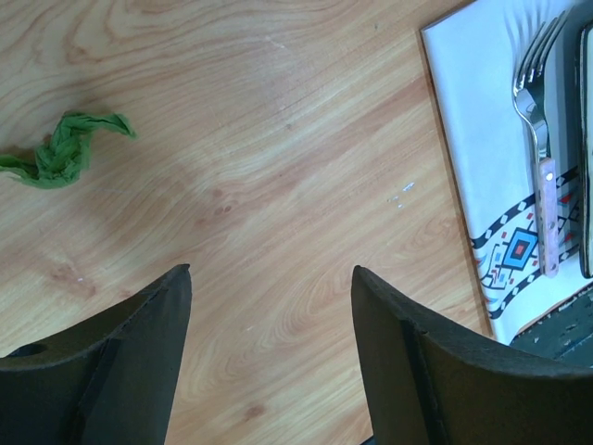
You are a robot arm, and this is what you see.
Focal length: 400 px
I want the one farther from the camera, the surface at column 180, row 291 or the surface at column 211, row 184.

The surface at column 211, row 184.

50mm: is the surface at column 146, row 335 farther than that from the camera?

Yes.

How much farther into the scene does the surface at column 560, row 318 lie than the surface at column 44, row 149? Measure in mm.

226mm.

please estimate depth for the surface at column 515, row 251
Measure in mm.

325mm.

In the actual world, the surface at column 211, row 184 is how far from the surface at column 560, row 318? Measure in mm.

364mm.

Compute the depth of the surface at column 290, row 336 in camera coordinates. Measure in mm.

281mm.

